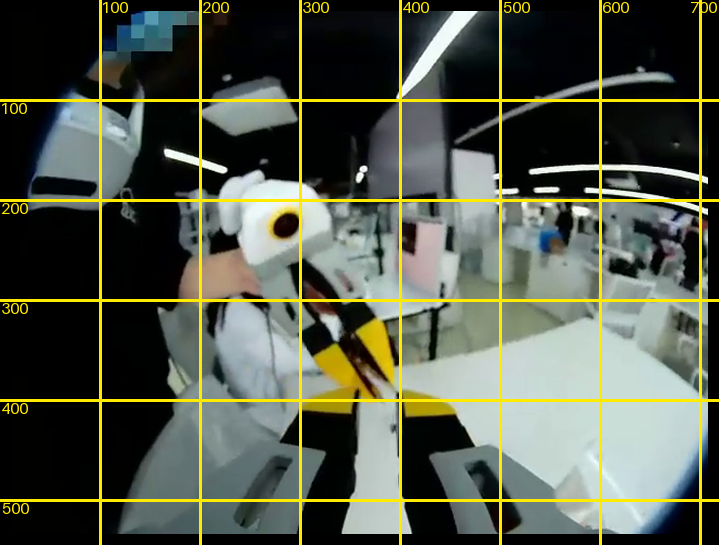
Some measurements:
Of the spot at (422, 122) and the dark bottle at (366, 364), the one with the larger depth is the spot at (422, 122).
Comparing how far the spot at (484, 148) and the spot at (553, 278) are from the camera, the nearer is the spot at (553, 278).
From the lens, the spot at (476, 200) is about 4.05 m away.
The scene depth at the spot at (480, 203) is 4.06 m.
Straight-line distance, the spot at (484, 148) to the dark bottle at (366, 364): 5.38 m.
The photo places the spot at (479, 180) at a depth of 4.00 m.
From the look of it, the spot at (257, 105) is 1.69 m from the camera.
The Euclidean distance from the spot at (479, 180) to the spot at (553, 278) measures 2.81 m.
